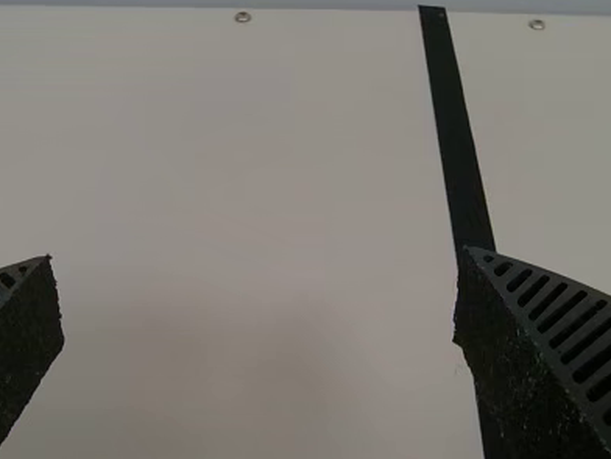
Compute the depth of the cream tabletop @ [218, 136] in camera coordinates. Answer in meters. 0.441 meters.
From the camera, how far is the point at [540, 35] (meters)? 0.538 meters.
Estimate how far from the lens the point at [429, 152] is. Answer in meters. 0.434 meters.
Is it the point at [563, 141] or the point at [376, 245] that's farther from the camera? The point at [563, 141].
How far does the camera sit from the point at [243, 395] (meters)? 0.305 meters.
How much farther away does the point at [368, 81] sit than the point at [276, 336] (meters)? 0.159 meters.
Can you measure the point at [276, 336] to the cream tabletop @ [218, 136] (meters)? 0.173 meters.
